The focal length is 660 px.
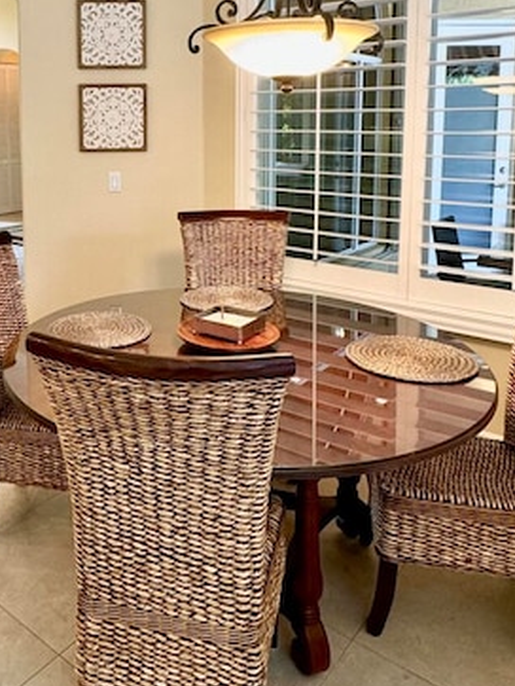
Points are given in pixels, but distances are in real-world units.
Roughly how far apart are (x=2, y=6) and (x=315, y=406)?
25.7 feet

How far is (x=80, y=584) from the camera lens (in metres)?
1.52

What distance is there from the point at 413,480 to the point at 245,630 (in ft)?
2.51

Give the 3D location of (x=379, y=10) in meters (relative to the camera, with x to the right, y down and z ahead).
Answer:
(0.54, -1.46, 2.81)

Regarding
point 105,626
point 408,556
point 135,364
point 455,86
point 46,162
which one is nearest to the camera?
point 135,364

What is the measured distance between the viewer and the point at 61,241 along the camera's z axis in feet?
11.2

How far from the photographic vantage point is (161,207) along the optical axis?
138 inches

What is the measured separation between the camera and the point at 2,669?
77.0 inches

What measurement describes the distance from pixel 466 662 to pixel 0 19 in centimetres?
827

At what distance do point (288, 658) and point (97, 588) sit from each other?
813 millimetres

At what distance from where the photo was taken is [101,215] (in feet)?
11.3

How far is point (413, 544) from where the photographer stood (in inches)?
83.2

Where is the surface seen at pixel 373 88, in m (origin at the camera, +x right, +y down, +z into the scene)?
(0.51, -1.14, 2.91)

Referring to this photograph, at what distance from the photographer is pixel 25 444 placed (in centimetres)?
224

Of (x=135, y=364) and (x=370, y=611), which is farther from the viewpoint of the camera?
(x=370, y=611)

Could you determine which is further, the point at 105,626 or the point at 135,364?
the point at 105,626

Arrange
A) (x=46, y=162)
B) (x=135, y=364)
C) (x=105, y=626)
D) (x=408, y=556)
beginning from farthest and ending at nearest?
(x=46, y=162) → (x=408, y=556) → (x=105, y=626) → (x=135, y=364)

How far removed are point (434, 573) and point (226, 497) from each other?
1434 mm

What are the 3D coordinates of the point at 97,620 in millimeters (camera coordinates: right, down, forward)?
(-357, 565, 1548)

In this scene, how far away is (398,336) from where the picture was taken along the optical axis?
233 cm

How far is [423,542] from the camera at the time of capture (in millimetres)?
2108

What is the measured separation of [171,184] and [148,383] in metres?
2.48

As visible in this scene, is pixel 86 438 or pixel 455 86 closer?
pixel 86 438
